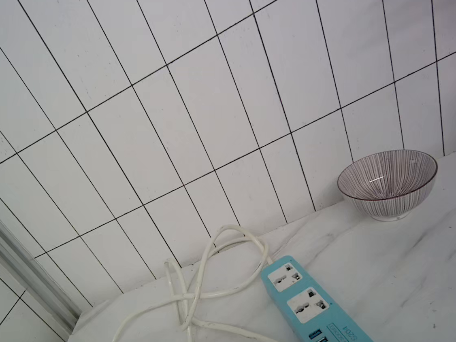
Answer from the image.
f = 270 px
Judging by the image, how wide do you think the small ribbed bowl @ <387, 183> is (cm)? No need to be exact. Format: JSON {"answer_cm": 11}
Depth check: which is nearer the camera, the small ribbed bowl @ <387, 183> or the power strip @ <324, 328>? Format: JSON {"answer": "power strip"}
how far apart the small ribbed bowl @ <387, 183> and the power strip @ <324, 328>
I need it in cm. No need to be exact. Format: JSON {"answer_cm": 24}
